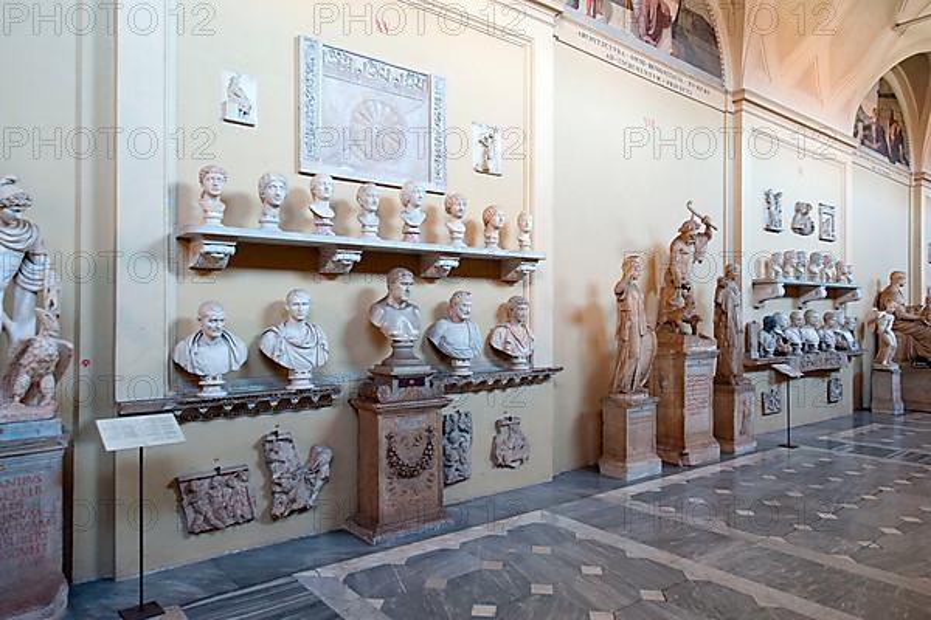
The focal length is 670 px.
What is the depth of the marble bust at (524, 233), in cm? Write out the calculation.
Edges: (525, 211), (525, 250)
Physical size ≈ 36.5 cm
Size in pixels = 250 - 211 = 39 px
Depth = focal length · physical size / size in pixels = 670 · 36.5 / 39 = 627.1 cm
